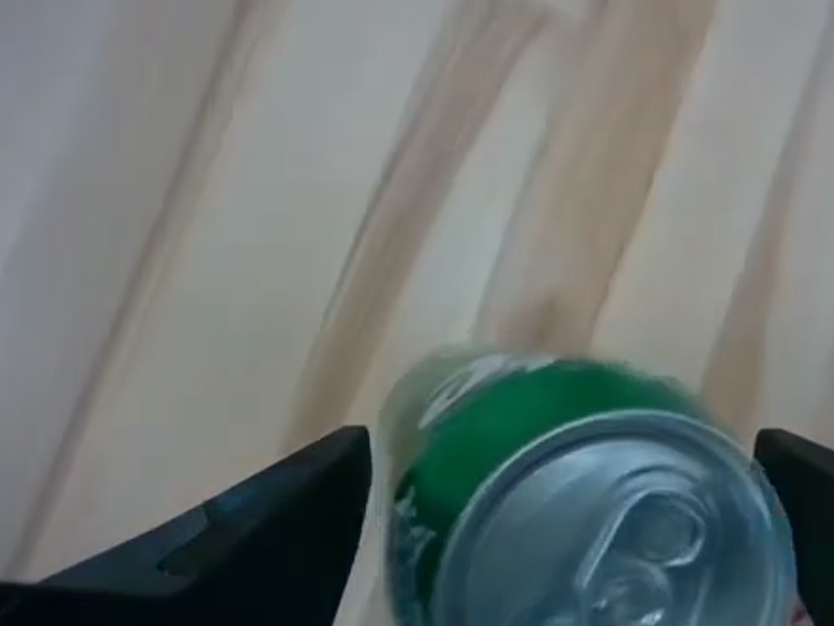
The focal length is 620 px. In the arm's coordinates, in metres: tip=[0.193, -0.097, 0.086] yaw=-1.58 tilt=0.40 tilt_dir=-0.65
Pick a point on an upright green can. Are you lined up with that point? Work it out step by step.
Upright green can: at (588, 501)
Spot straight below the gripper: (564, 454)
Error right in the picture: about -0.007 m, ignoring height (the point only appears right of the landing spot because of the viewpoint)
Error up in the picture: about 0.000 m
Picture right, in the arm's axes = (cos(yaw), sin(yaw)) = (cos(-1.58), sin(-1.58)) = (-0.009, -1.000)
Picture up, in the arm's axes = (-sin(yaw), cos(yaw)) = (1.000, -0.009)
Move = error right * picture right + error up * picture up = -0.007 * (-0.009, -1.000) + 0.000 * (1.000, -0.009) = (0.000, 0.007) m
New position = tip + move = (0.193, -0.097) + (0.000, 0.007) = (0.193, -0.090) m
Distance to move = sqrt(0.000^2 + 0.007^2) = 0.007 m
Lined up (within 0.02 m)? 0.007 < 0.02, so yes
